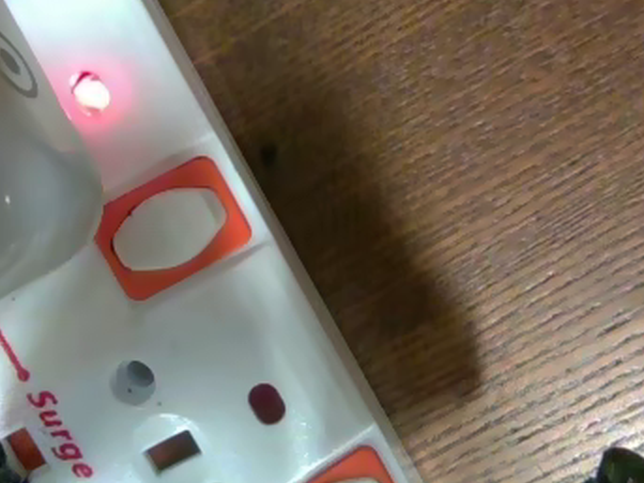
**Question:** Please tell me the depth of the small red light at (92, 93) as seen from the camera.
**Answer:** about 3.7 in

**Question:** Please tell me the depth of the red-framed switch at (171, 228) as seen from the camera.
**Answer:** about 3.8 in

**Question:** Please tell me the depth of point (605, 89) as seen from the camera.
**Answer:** about 4.4 in

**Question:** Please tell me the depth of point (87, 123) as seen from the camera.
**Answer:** about 3.7 in

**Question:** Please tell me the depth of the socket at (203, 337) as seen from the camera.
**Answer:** about 3.9 in

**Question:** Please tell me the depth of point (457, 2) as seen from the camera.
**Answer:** about 4.4 in

